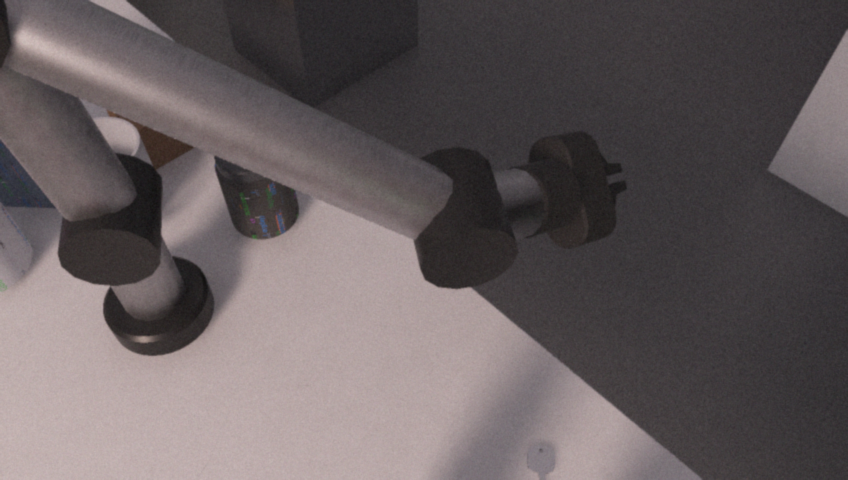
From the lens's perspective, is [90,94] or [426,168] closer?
[90,94]

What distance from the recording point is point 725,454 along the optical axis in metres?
1.366

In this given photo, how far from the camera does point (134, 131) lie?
75.4cm

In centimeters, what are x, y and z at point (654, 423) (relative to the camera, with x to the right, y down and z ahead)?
(45.5, 36.2, 140.3)

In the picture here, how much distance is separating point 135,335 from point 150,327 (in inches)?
0.59

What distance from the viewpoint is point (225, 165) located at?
2.317ft

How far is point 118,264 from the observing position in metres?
0.590

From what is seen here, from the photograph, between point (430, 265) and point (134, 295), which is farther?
point (134, 295)

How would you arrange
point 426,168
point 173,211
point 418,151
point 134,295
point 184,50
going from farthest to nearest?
1. point 418,151
2. point 173,211
3. point 134,295
4. point 426,168
5. point 184,50

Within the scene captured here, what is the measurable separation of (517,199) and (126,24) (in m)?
0.308

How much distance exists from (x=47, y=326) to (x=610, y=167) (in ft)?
1.913

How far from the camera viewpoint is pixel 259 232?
2.526 feet

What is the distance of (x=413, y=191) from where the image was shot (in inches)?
20.54

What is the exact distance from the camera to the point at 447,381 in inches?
26.96

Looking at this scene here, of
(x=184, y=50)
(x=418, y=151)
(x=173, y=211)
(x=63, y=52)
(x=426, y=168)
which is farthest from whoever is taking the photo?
(x=418, y=151)

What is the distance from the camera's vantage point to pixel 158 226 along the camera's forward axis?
60.0 centimetres

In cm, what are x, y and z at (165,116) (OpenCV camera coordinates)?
(-16.7, -8.0, 45.9)

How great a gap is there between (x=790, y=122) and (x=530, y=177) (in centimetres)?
163.2

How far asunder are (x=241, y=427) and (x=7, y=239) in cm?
31.2

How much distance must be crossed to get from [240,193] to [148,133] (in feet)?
0.566

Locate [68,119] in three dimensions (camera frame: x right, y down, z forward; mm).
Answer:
(-249, -84, 498)

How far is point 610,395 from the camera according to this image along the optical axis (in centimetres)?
143.8

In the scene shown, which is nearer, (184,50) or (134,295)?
(184,50)
